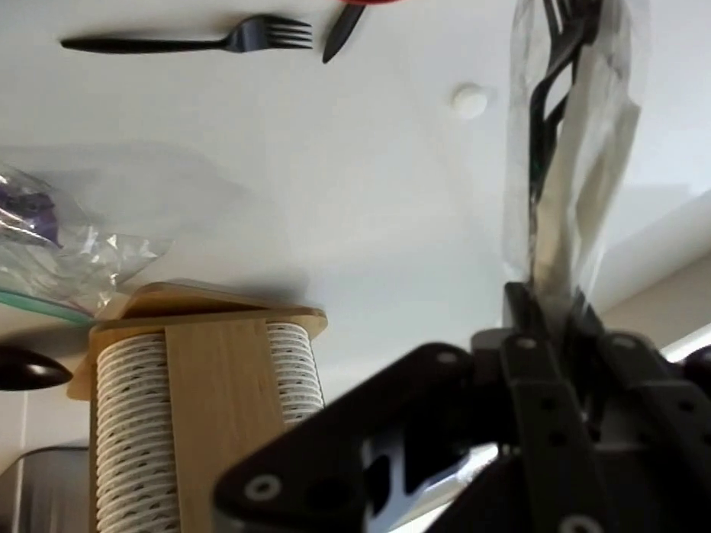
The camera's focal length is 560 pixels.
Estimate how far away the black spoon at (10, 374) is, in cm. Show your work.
Real span: about 4.5 cm
Opposite edges: (10, 346), (10, 390)
Span in the image = 390 - 346 = 44 px
Distance from the camera = focal length * real span / span in the image = 560 * 4.5 / 44 = 57.3 cm
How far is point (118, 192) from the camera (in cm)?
44.7
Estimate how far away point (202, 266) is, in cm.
55.6
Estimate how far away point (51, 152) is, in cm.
39.8
